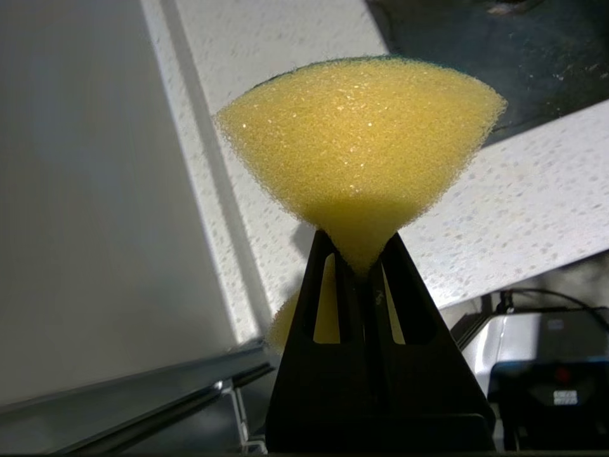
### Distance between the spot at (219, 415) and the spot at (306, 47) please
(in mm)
302 mm or so.

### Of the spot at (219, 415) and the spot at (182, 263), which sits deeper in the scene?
It would be the spot at (219, 415).

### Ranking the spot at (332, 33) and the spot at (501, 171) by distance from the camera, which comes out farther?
The spot at (332, 33), it's more distant.

